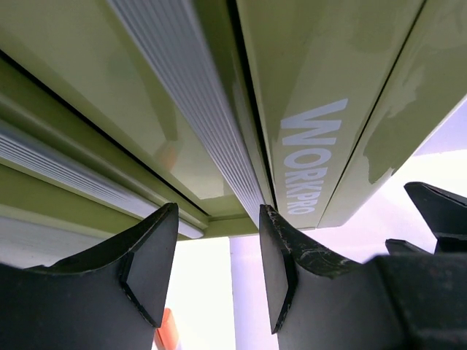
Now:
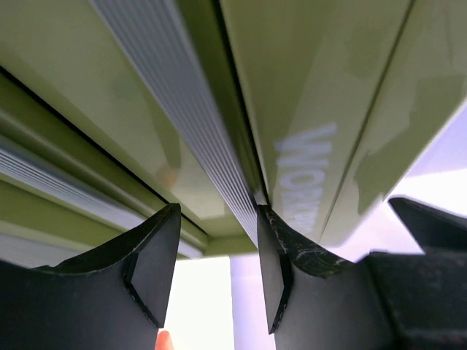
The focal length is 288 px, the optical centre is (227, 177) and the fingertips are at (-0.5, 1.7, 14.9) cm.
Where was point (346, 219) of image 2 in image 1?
[349, 198]
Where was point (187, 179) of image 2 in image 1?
[187, 159]
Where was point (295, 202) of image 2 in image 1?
[299, 181]
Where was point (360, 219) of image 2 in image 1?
[364, 199]
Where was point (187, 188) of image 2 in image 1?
[187, 169]
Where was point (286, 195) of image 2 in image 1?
[290, 175]
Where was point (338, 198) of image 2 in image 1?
[343, 178]
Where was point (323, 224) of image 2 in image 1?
[326, 203]
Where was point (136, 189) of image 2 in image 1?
[136, 170]
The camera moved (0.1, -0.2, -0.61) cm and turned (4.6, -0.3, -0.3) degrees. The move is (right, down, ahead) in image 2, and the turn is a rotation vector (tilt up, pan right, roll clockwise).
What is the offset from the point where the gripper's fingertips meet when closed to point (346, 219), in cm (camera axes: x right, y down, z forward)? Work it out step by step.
Same point in image 1: (349, 198)
Lens distortion: small
Corrected for the turn = (349, 198) rotated by (-4.6, 0.3, 0.3) degrees = (352, 222)
Disparity in x = 352 - 346 = 6 px, too small to triangulate
Depth by eye ~ 17.2 cm
Right of the camera = (x - centre x) * depth / focal length = (346 - 227) * 17.2 / 288 = 7.1 cm
Down from the camera = (y - centre y) * depth / focal length = (219 - 177) * 17.2 / 288 = 2.5 cm
From the fingertips = (right, down, depth) - fingertips = (7.1, 2.5, 17.2) - (-0.5, 1.7, 14.9) = (7.6, 0.8, 2.3) cm
Between the fingers? no
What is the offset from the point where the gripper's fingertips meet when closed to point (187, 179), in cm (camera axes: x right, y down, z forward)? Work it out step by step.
Same point in image 1: (187, 159)
Lens distortion: small
Corrected for the turn = (187, 159) rotated by (-4.6, 0.3, 0.3) degrees = (189, 182)
Disparity in y = 182 - 179 = 3 px, too small to triangulate
Depth by eye ~ 14.3 cm
Right of the camera = (x - centre x) * depth / focal length = (187 - 227) * 14.3 / 288 = -2.0 cm
Down from the camera = (y - centre y) * depth / focal length = (179 - 177) * 14.3 / 288 = 0.1 cm
From the fingertips = (right, down, depth) - fingertips = (-2.0, 0.1, 14.3) - (-0.5, 1.7, 14.9) = (-1.5, -1.6, -0.6) cm
Between the fingers? maybe
